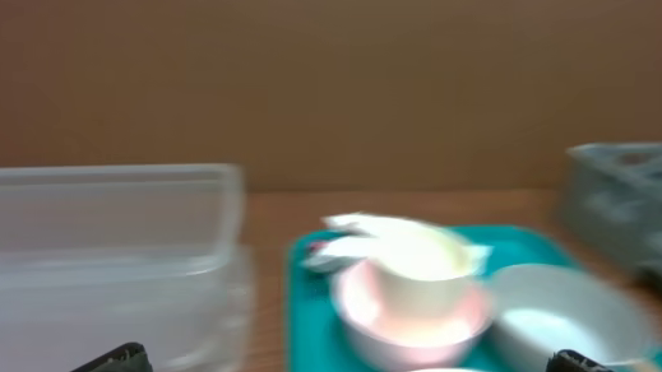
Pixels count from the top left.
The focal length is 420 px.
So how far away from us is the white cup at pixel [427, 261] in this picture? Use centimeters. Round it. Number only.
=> 32
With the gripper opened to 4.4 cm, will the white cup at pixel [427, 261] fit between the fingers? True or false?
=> false
